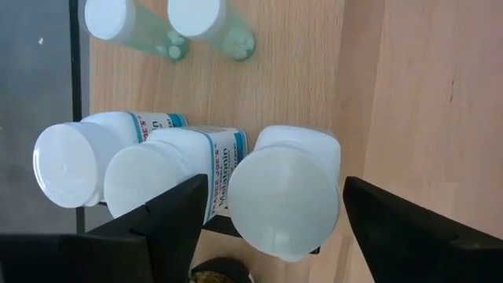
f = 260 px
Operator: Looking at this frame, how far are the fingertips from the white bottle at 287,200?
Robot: The distance from the fingertips to the white bottle at 287,200 is 0.9 inches.
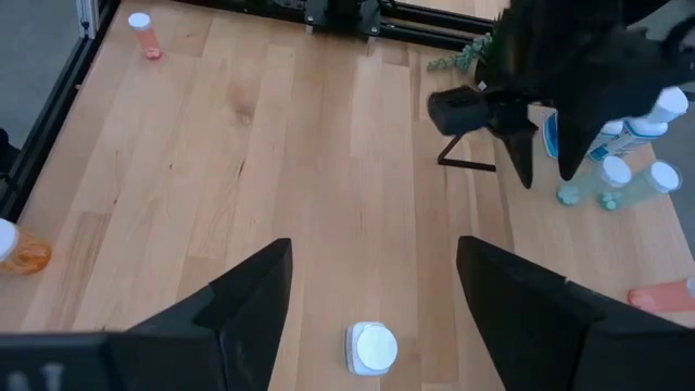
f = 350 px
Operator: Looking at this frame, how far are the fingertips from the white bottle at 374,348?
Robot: The distance from the fingertips to the white bottle at 374,348 is 9.8 inches.
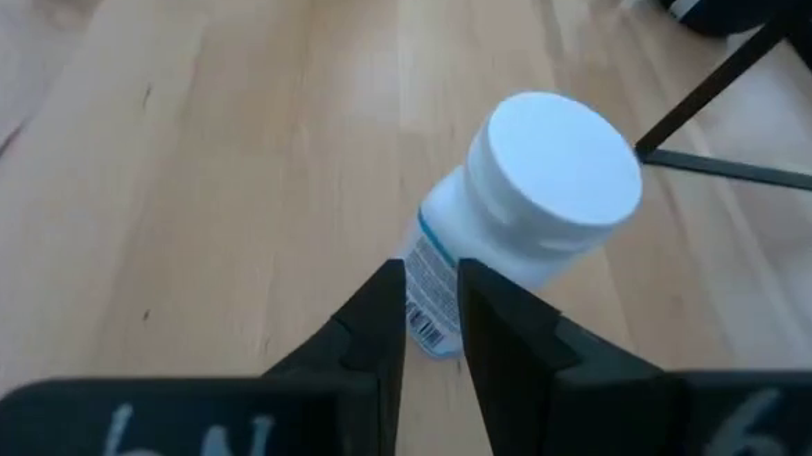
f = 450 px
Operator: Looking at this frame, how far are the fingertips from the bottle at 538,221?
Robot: The distance from the fingertips to the bottle at 538,221 is 1.1 inches.
